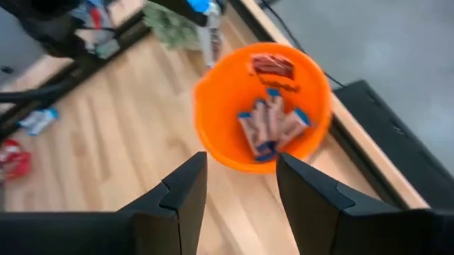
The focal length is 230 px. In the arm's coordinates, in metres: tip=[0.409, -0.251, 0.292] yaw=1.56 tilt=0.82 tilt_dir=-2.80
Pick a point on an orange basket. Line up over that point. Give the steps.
Orange basket: at (232, 86)
Where the gripper would land: (297, 205)
Offset right in the image ~ -0.069 m
Offset up in the image ~ 0.167 m
Image right, in the arm's axes = (cos(yaw), sin(yaw)) = (cos(1.56), sin(1.56)) = (0.011, 1.000)
Image up, in the arm's axes = (-sin(yaw), cos(yaw)) = (-1.000, 0.011)
Move = offset right * image right + offset up * image up = -0.069 * (0.011, 1.000) + 0.167 * (-1.000, 0.011) = (-0.168, -0.067) m
New position = tip + move = (0.409, -0.251) + (-0.168, -0.067) = (0.241, -0.318) m
Distance to move = sqrt((-0.168)**2 + (-0.067)**2) = 0.181 m
Lined up before the move (within 0.02 m)? 0.181 >= 0.02, so no
